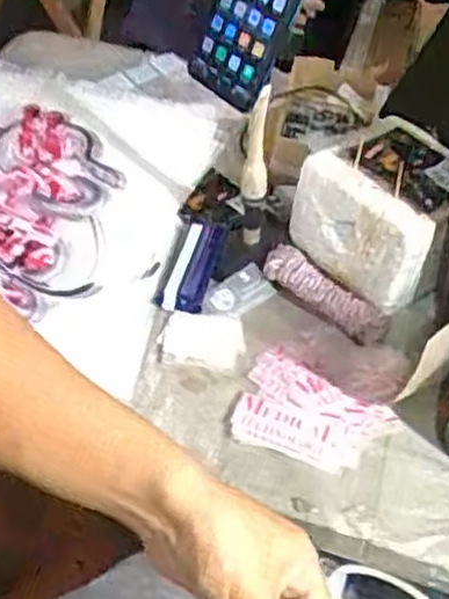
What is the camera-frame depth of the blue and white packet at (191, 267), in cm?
81.1
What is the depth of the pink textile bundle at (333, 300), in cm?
77.2
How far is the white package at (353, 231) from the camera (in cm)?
76.6
